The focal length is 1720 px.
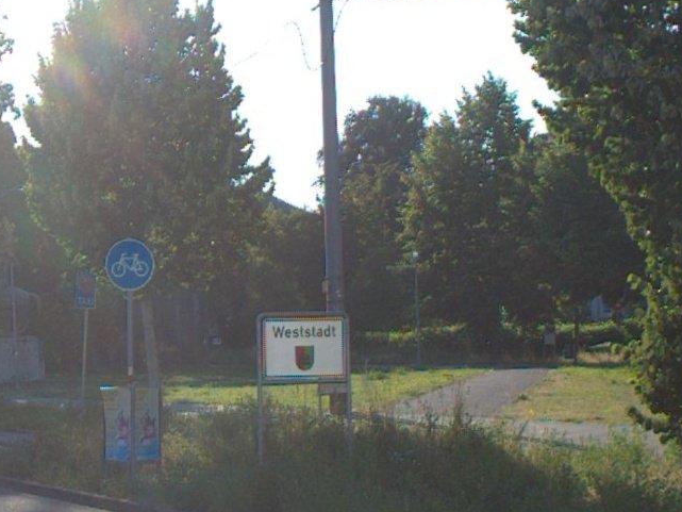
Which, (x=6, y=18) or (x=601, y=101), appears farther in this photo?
(x=6, y=18)

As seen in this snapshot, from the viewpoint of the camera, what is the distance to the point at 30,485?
72.7 ft

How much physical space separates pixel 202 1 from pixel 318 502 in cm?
1517

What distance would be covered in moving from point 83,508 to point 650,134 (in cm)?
761

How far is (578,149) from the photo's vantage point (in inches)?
683

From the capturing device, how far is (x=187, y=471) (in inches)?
746

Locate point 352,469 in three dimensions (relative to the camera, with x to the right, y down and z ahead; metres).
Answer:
(0.12, 2.05, 17.29)

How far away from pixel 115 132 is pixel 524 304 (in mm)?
53075

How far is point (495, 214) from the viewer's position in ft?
262

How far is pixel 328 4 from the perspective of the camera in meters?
34.5

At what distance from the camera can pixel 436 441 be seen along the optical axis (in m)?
19.0

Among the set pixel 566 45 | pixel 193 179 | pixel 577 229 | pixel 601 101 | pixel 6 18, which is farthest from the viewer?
pixel 6 18

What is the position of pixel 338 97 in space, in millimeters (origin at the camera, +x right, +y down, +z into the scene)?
(-57, -2999, 34564)

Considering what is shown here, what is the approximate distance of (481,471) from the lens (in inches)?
661

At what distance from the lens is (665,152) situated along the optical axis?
16095mm

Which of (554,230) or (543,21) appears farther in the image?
(554,230)

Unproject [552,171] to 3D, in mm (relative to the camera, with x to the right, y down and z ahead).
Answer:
(8395, -3173, 70533)

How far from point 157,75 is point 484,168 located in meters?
53.5

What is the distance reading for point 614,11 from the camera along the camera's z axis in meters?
16.2

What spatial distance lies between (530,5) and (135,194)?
1239 centimetres

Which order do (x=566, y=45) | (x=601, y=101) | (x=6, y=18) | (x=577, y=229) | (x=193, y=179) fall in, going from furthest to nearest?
(x=6, y=18)
(x=577, y=229)
(x=193, y=179)
(x=601, y=101)
(x=566, y=45)

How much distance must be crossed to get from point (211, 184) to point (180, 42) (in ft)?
7.65
